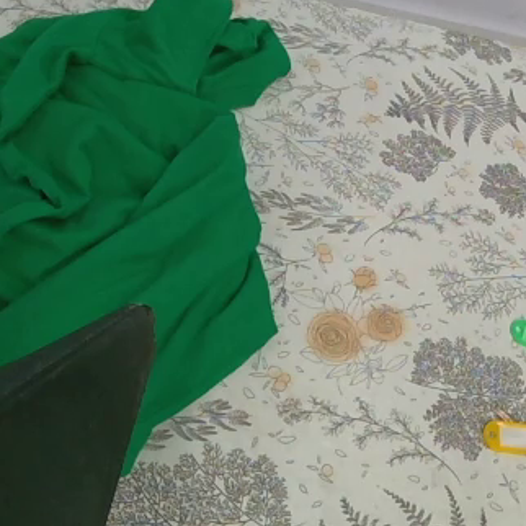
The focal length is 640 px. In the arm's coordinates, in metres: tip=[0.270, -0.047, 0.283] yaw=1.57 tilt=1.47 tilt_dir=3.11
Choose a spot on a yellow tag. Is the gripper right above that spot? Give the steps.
Yellow tag: at (515, 438)
Where the gripper would land: (218, 518)
Offset right in the picture ~ 0.199 m
Offset up in the picture ~ 0.060 m
Picture right, in the arm's axes = (cos(yaw), sin(yaw)) = (cos(1.57), sin(1.57)) = (0.001, 1.000)
Picture up, in the arm's axes = (-sin(yaw), cos(yaw)) = (-1.000, 0.001)
Move = offset right * picture right + offset up * picture up = 0.199 * (0.001, 1.000) + 0.060 * (-1.000, 0.001) = (-0.060, 0.199) m
Goal = tip + move = (0.270, -0.047) + (-0.060, 0.199) = (0.210, 0.152) m
Length of the move = sqrt((-0.060)**2 + 0.199**2) = 0.208 m
Lined up (within 0.02 m)? 0.208 >= 0.02, so no
